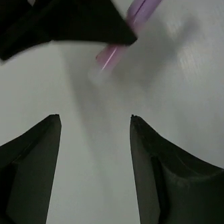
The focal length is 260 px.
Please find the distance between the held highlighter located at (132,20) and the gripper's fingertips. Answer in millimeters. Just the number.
134
